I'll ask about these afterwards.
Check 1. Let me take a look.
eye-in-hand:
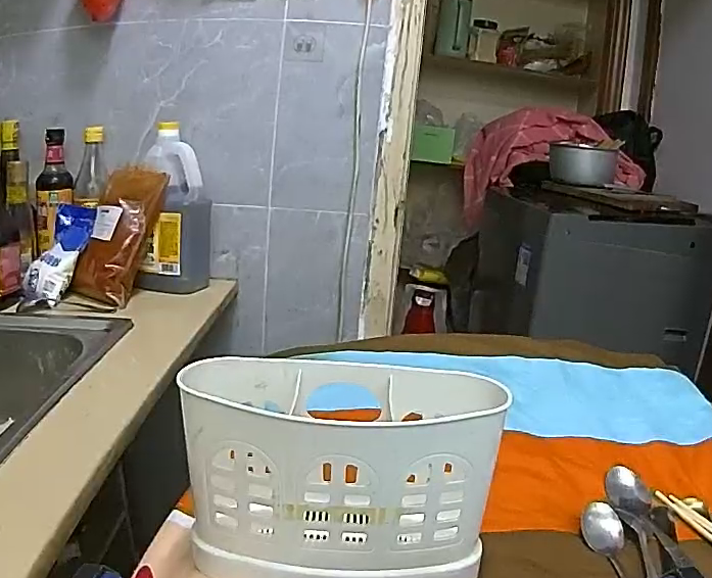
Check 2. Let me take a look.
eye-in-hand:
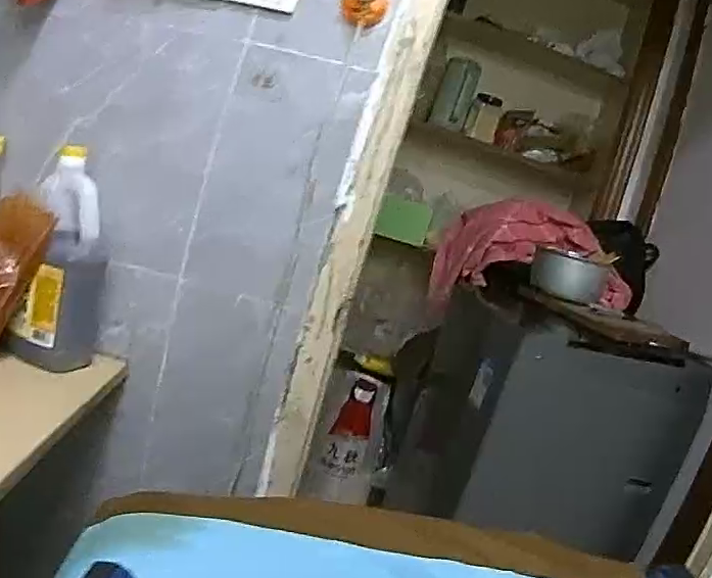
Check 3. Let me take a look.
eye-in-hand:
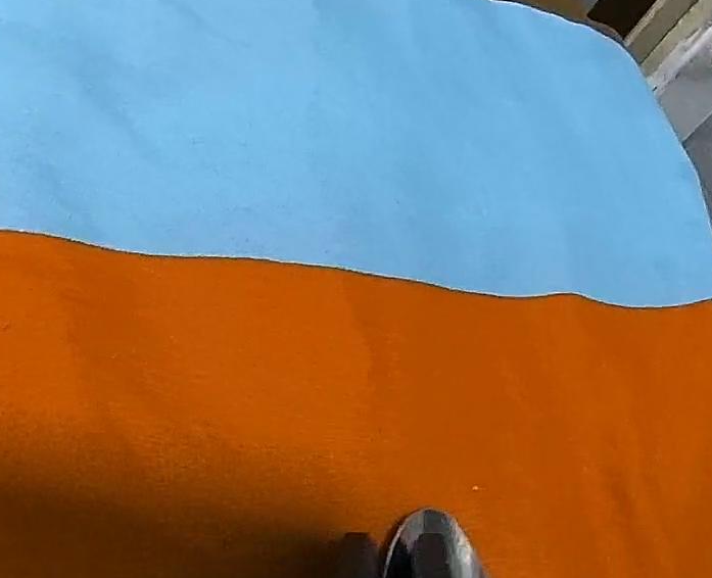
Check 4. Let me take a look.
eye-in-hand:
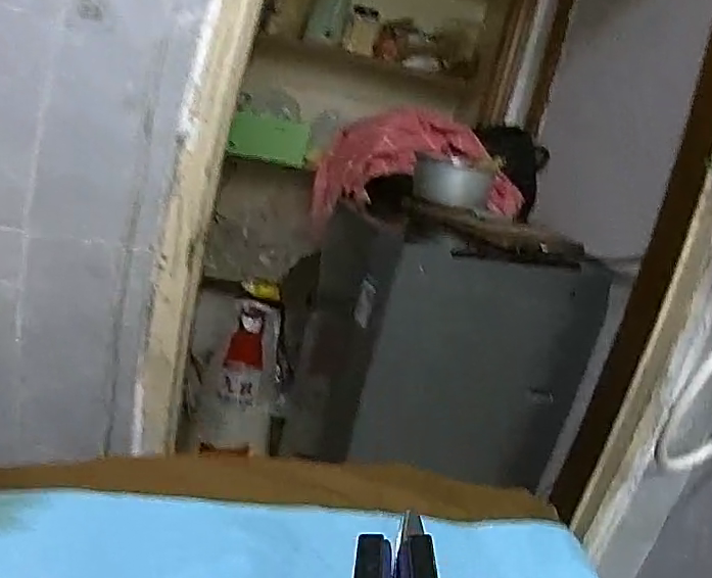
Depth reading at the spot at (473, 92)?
199.4 cm
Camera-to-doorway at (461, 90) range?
200.3 cm
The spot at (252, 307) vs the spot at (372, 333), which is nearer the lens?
the spot at (372, 333)
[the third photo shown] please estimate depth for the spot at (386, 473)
12.7 cm
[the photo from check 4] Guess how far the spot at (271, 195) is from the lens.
198.8 cm
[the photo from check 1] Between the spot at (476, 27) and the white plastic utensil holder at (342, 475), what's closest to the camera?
the white plastic utensil holder at (342, 475)
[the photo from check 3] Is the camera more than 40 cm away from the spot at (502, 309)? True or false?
false
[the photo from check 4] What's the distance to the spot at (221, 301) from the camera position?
198.9 cm
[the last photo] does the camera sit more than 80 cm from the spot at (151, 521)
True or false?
false
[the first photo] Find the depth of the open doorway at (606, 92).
203.9 cm
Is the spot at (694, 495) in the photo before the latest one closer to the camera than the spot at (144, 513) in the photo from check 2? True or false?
true
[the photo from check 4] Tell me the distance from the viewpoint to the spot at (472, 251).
118.6 cm
